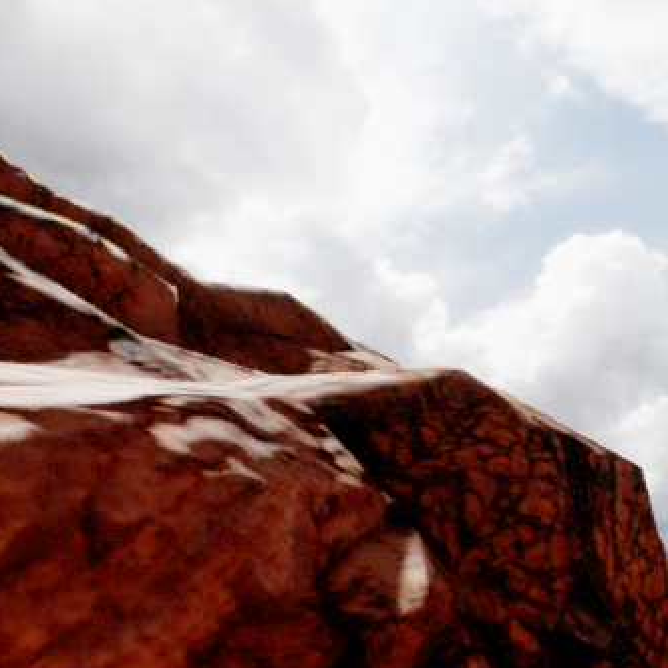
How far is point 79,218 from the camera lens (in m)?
21.3

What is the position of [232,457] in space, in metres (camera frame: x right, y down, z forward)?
(-0.80, 1.04, 5.28)

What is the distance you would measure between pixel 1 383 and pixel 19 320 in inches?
161

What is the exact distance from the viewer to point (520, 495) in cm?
764

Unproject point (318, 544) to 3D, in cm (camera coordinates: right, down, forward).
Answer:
(-12, 191, 561)

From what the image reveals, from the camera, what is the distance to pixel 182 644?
4254mm

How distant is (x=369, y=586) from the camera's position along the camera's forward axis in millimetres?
5413

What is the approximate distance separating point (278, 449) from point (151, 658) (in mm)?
2360

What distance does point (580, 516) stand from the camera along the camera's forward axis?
29.6ft

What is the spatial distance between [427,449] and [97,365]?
6.01 m

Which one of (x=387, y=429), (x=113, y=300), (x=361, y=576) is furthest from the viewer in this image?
(x=113, y=300)

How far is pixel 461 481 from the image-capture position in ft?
24.7

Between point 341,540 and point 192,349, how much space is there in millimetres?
15327

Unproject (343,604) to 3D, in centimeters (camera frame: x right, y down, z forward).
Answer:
(8, 229, 515)

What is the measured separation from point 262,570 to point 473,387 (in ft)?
17.1

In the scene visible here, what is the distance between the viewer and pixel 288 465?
586 cm

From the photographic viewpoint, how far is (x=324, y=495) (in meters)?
5.82

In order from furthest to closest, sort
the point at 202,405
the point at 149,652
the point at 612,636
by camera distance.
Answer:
the point at 612,636
the point at 202,405
the point at 149,652

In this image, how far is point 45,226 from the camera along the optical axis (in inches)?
651

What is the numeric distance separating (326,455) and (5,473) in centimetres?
362

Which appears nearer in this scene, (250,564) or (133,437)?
(133,437)

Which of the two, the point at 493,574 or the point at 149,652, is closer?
the point at 149,652

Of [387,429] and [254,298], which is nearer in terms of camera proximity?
[387,429]
